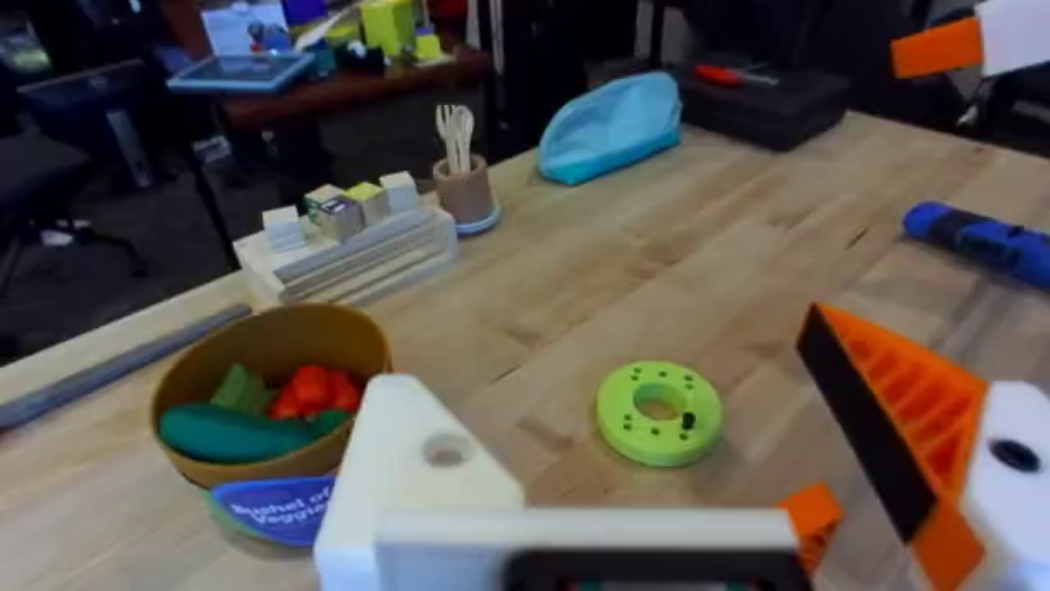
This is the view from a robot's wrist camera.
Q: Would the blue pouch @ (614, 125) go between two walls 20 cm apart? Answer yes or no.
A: yes
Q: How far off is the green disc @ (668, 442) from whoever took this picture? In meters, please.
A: ~0.401 m
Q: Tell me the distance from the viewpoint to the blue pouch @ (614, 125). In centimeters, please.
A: ~75.2 cm
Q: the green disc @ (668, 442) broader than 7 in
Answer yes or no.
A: no
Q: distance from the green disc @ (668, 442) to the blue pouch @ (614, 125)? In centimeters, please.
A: ~47.3 cm
